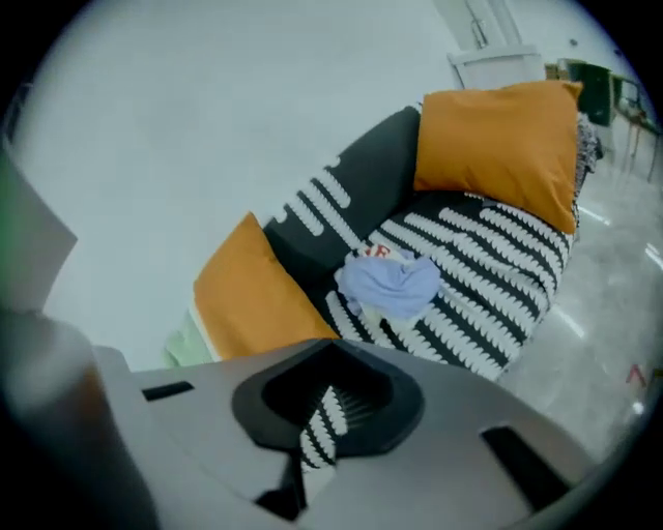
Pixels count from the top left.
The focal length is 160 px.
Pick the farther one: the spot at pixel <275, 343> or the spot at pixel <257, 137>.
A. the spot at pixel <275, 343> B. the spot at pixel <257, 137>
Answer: B.
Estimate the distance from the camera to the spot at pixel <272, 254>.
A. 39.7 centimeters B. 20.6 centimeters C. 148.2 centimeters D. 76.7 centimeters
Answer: A.
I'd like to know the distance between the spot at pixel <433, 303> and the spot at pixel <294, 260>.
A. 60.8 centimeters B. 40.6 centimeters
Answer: B.
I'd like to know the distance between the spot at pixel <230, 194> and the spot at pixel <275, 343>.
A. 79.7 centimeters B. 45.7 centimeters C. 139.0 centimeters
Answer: B.
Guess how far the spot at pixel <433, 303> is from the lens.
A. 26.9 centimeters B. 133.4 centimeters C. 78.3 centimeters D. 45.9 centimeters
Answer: A.
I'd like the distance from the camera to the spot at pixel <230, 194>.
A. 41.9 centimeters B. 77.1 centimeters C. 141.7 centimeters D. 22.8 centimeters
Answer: A.
